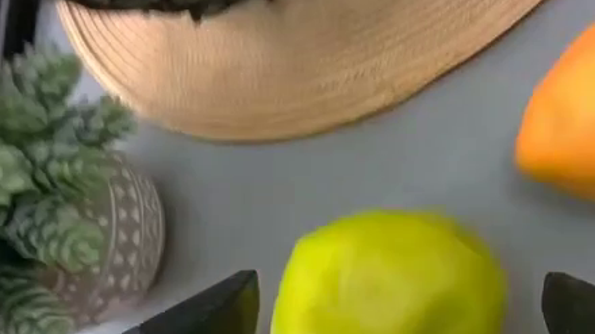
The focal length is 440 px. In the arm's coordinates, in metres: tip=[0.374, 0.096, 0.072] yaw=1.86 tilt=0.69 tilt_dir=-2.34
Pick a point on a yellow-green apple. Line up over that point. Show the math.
Yellow-green apple: at (387, 325)
Where the gripper would land: (408, 290)
Error right in the image ~ -0.006 m
Error up in the image ~ -0.009 m
Image right, in the arm's axes = (cos(yaw), sin(yaw)) = (cos(1.86), sin(1.86)) = (-0.285, 0.958)
Image up, in the arm's axes = (-sin(yaw), cos(yaw)) = (-0.958, -0.285)
Move = error right * image right + error up * image up = -0.006 * (-0.285, 0.958) + (-0.009) * (-0.958, -0.285) = (0.010, -0.003) m
Target = tip + move = (0.374, 0.096) + (0.010, -0.003) = (0.384, 0.093) m
Distance to move = sqrt(0.010**2 + (-0.003)**2) = 0.010 m
Already lined up (within 0.02 m)? 0.010 < 0.02, so yes
